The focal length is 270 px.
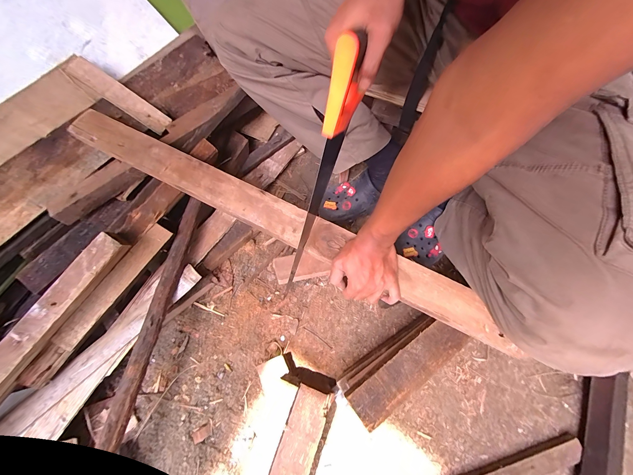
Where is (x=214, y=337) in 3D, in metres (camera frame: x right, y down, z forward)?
(-0.233, 0.229, 0.615)

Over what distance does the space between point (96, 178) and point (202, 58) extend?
0.410m

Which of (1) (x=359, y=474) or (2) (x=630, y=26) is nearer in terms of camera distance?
(2) (x=630, y=26)

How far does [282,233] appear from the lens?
1.564 feet

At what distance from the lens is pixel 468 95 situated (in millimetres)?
180

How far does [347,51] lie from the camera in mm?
270

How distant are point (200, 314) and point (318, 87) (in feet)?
1.805

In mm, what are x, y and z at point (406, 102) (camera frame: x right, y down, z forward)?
(163, -244, 487)

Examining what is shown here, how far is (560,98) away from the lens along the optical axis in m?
0.150

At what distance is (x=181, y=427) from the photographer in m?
0.559

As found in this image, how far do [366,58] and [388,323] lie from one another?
0.508 m

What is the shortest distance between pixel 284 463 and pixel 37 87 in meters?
0.868

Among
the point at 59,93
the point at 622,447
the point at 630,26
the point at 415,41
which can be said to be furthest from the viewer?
the point at 59,93

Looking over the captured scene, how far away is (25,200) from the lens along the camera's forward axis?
0.528 meters

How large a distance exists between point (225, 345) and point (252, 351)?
0.206 feet

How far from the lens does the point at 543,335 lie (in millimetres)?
222

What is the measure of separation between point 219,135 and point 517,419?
2.854 feet

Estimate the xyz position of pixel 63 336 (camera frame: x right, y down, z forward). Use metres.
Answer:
(-0.448, 0.175, 0.476)

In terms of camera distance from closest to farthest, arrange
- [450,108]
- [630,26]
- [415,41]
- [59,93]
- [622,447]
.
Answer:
[630,26]
[450,108]
[415,41]
[622,447]
[59,93]

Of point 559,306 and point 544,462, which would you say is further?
point 544,462

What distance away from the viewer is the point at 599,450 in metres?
0.461

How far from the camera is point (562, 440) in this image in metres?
0.498

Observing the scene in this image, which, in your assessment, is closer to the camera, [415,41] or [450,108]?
[450,108]
